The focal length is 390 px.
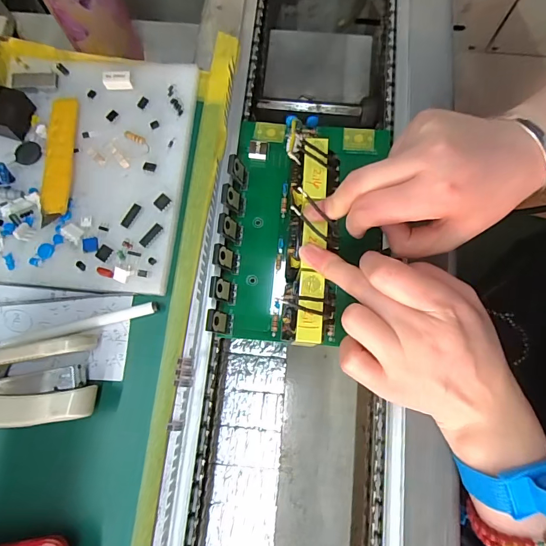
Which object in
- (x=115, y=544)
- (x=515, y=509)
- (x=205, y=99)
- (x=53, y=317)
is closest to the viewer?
(x=515, y=509)

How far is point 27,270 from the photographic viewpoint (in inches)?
10.97

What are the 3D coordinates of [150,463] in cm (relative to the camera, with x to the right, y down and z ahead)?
(-7.8, 12.1, 24.8)

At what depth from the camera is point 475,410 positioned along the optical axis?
0.217 m

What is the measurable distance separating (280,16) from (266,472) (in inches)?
22.80

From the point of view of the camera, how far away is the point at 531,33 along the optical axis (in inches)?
21.93

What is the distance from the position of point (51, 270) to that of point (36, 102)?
139 millimetres

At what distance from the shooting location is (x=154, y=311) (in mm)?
271

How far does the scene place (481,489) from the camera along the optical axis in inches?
8.60

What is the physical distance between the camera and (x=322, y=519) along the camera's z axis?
0.349 meters

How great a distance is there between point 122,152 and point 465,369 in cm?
27.4

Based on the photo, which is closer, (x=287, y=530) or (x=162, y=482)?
(x=162, y=482)

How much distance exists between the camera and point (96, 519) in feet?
0.814

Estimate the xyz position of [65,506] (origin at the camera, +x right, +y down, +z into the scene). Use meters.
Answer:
(-0.134, 0.151, 0.251)

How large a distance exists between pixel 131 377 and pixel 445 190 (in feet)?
0.753

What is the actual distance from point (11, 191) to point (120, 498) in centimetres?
23.0

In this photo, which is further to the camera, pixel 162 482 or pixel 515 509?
pixel 162 482

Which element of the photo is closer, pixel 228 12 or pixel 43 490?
pixel 43 490

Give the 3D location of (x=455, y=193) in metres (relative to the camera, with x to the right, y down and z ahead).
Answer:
(0.094, -0.041, 0.200)

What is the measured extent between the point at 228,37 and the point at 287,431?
35.3 cm

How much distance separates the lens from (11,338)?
27.6 cm

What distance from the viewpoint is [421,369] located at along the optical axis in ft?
0.675

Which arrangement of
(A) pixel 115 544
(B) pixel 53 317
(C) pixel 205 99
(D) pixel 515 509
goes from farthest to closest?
(C) pixel 205 99
(B) pixel 53 317
(A) pixel 115 544
(D) pixel 515 509
